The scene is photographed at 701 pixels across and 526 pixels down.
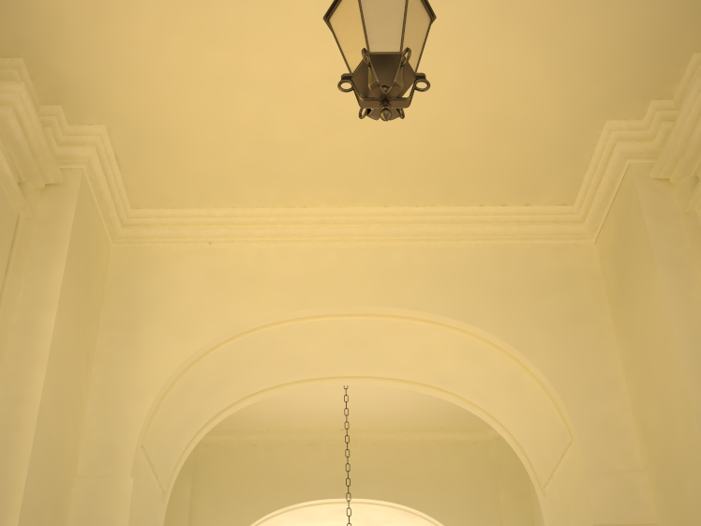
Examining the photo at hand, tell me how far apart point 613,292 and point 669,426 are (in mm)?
1597

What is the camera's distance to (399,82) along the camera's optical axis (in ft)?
11.5

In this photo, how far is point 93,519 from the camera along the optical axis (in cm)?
596

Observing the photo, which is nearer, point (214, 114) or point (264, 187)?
point (214, 114)

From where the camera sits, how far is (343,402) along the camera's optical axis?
10.7 metres

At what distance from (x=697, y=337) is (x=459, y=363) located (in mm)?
2317

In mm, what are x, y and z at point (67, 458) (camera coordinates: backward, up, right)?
(-6014, -1462, -2147)

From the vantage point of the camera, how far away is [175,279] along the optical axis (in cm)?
742

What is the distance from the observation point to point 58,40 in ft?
20.5

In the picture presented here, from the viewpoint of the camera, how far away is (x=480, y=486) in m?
11.0

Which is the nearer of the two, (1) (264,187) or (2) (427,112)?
(2) (427,112)

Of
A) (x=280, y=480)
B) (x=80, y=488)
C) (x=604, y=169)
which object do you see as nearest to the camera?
(x=80, y=488)

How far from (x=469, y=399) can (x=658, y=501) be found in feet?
7.74

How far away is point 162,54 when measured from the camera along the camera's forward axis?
637 centimetres

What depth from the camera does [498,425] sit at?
801 centimetres

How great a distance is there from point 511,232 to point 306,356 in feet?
7.30

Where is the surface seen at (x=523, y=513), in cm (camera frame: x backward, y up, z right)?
(-1064, -332, 232)

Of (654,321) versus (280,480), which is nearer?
(654,321)

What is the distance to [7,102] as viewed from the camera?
5995mm

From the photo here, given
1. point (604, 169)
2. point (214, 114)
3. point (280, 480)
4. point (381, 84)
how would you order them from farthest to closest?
point (280, 480)
point (604, 169)
point (214, 114)
point (381, 84)

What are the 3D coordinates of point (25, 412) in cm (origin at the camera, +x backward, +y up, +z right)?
(-546, -101, -222)

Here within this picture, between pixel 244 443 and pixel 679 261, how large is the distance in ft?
22.3

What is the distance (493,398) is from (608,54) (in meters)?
3.13
